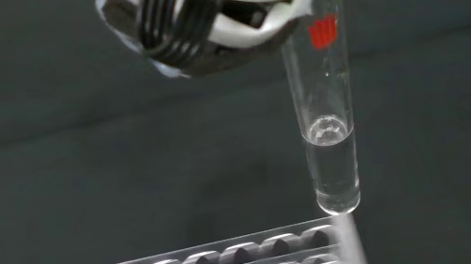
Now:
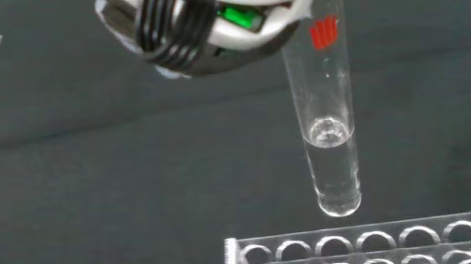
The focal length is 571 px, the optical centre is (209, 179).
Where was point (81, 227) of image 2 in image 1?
out of view
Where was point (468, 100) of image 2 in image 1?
[217, 139]
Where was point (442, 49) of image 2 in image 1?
[200, 91]
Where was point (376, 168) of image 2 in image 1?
[134, 207]
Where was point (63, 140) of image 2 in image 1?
out of view
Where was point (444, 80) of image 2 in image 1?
[199, 121]
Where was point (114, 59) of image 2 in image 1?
out of view
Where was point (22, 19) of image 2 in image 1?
out of view
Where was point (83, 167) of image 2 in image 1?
out of view
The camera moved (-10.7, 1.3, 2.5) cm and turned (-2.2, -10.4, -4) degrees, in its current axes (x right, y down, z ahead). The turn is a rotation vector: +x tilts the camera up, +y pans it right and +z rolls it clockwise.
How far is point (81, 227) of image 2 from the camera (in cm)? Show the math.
Same point in image 1: out of view, so can't triangulate
Depth ≈ 49.5 cm
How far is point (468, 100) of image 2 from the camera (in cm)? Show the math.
Same point in image 1: (217, 139)
Lens distortion: small
Corrected for the turn = (217, 139) rotated by (2.2, 10.4, 4) degrees = (326, 120)
Parallax in x = 326 - 468 = -142 px
Pixels from centre = 326 - 209 = 117 px
Depth = (focal length * move right - pixels from centre * move ahead) / parallax = (571 * (-10.7) - 117 * 2.5) / (-142) = (-6109.7 - 292.5) / (-142) = -6402.2 / (-142) = 45.1 cm
